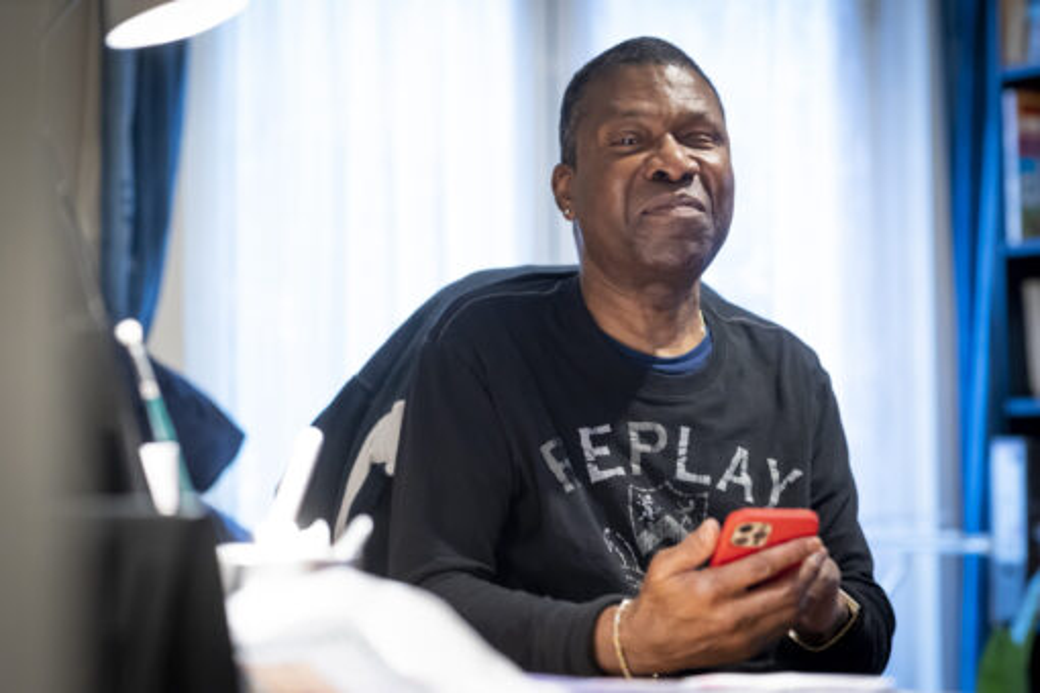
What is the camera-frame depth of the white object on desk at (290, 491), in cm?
90.5
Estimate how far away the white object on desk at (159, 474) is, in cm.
58.3
